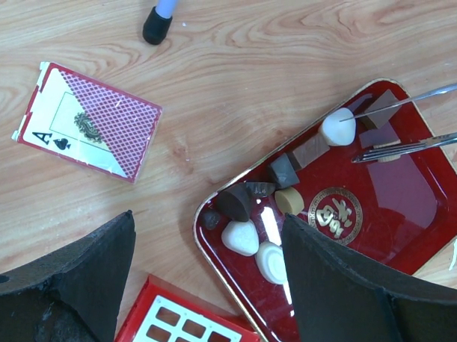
Q: Were the white grid at (161, 302) swapped with the long metal fork at (397, 148), would the white grid at (161, 302) move toward the left side of the frame?
A: no
Q: Seen from the camera, is the motion left or right when the hand shifts sideways from where the playing card at (89, 123) is to where the white grid at (161, 302) is?
A: right
Q: Using top-left origin pixel coordinates, which of the white grid at (161, 302) or the playing card at (89, 123) has the minimum vertical coordinate?
A: the playing card
Q: Is it true or false that the playing card at (89, 123) lies on the side of the long metal fork at (397, 148) opposite the left?
A: false
